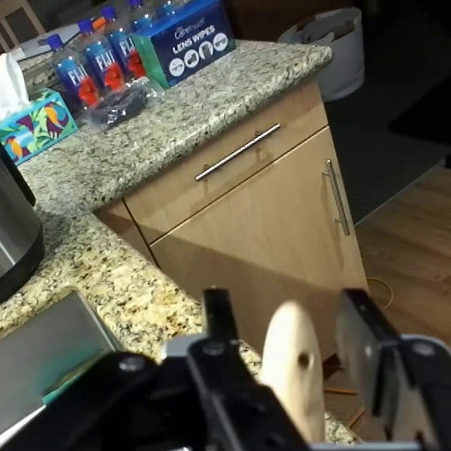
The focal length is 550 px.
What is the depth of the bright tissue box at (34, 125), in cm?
111.2
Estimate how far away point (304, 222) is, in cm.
121.8
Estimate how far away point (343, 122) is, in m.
2.463
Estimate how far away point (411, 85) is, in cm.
247.7
